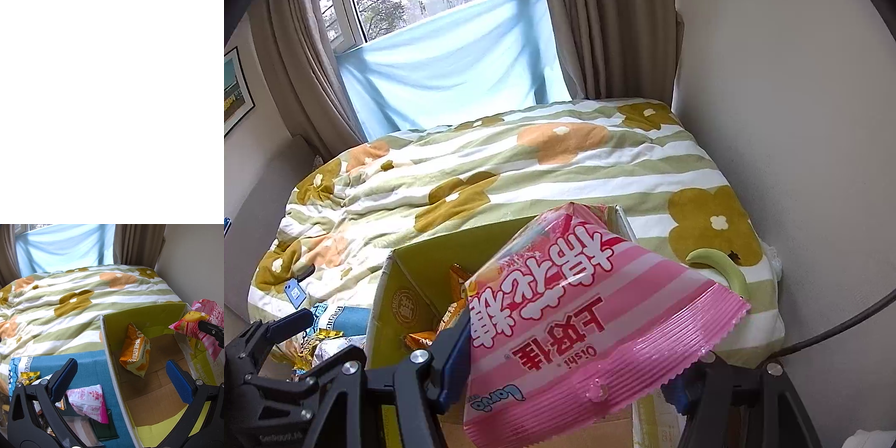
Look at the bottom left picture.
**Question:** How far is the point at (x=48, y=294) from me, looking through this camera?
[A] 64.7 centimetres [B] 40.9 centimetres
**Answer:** A

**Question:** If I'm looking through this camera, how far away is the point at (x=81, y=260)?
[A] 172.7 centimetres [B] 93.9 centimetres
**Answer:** B

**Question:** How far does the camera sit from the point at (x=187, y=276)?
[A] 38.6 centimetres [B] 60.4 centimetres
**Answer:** B

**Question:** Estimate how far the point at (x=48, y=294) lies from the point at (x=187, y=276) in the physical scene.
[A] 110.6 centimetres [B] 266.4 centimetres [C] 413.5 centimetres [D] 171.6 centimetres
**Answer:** A

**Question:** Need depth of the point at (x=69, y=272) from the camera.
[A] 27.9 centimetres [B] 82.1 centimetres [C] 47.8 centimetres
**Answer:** B

